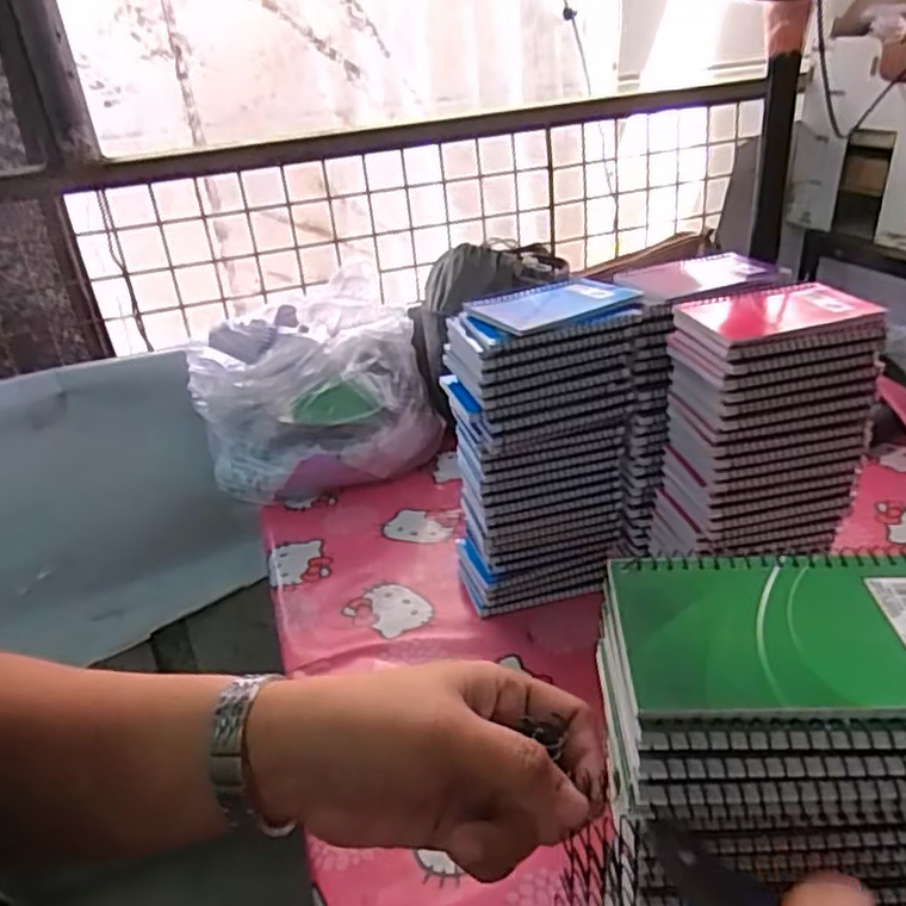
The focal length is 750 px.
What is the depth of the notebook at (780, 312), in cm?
58.2
